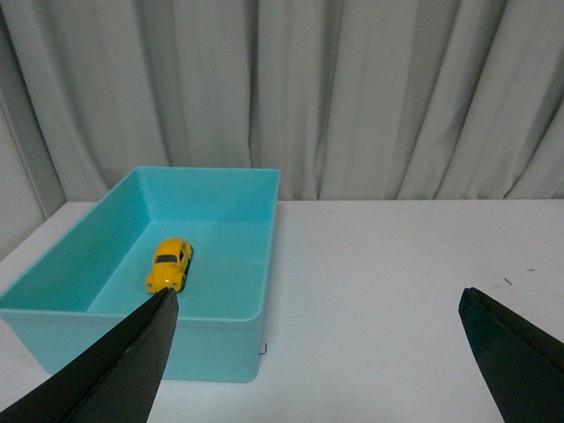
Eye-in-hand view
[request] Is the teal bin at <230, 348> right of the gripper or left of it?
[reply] left
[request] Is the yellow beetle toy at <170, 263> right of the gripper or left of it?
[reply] left
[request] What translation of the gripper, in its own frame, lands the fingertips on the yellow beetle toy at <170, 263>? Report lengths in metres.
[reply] left: 0.149 m, down: 0.205 m, forward: 0.278 m
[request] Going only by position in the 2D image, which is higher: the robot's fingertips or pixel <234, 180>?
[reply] pixel <234, 180>
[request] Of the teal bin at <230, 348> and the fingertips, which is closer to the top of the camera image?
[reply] the fingertips
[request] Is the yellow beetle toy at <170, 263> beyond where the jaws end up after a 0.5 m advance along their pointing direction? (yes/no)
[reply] no
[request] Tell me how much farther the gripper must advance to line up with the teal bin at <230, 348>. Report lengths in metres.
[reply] 0.139 m
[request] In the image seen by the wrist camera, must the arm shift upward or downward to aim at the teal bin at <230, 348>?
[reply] down
